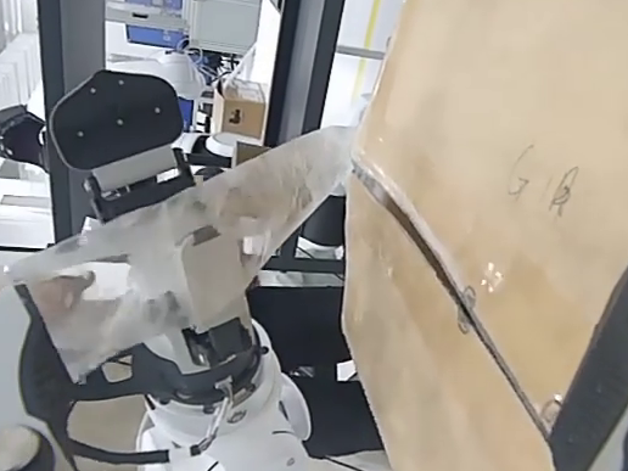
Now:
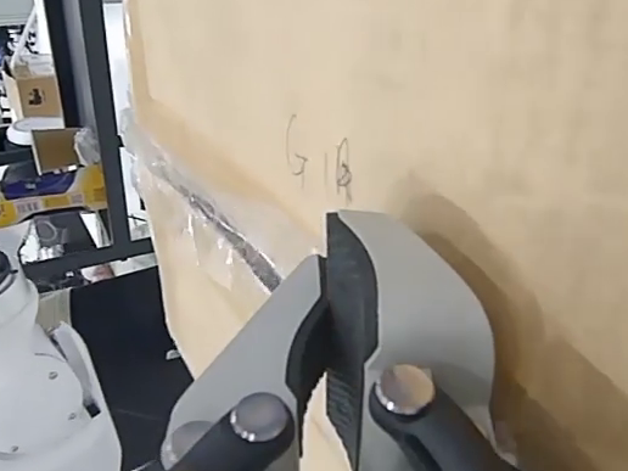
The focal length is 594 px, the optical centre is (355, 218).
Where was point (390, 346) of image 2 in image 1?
moved
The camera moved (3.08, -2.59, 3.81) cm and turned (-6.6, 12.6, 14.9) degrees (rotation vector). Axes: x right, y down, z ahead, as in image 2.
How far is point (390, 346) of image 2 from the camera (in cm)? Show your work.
In image 1: it moved, so can't triangulate
Estimated depth ≈ 9.0 cm
